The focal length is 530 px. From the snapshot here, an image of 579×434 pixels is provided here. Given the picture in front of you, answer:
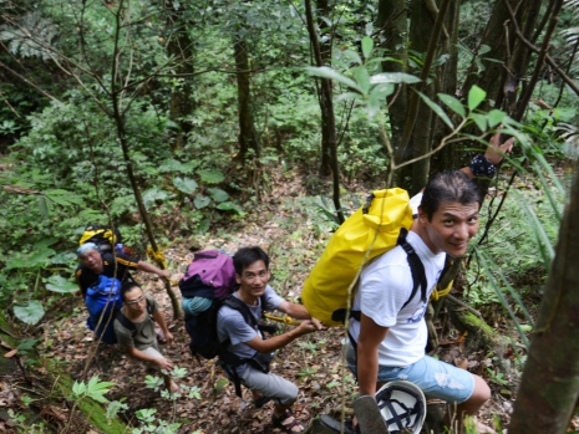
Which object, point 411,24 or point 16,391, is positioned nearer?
point 16,391

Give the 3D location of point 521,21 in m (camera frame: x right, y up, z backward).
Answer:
(1.58, 1.33, -3.85)

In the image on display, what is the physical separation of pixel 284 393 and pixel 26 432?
1942 millimetres

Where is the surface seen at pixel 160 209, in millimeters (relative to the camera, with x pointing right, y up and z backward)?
(-1960, 102, -7903)

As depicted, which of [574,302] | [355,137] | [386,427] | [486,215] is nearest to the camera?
[574,302]

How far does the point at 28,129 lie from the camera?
10694 millimetres

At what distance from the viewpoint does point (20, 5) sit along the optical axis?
6.67 metres

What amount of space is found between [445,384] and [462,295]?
5.36 feet

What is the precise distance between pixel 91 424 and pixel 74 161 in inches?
239

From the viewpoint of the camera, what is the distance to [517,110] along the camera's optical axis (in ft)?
11.7

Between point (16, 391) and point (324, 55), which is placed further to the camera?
point (324, 55)

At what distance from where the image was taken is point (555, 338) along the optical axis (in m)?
1.30

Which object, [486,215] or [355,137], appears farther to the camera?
[355,137]

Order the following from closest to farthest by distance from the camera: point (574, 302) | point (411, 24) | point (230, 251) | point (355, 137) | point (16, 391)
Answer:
point (574, 302), point (16, 391), point (411, 24), point (230, 251), point (355, 137)

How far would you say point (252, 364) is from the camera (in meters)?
4.16

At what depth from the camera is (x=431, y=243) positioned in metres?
2.91

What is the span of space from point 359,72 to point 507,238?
14.7ft

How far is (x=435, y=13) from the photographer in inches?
125

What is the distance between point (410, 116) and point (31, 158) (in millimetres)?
8148

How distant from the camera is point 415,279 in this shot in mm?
2882

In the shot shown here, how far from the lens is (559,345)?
1298 millimetres

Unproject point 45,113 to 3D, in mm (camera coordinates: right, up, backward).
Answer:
(-4262, 1788, -9168)

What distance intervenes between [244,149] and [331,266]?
5.84m
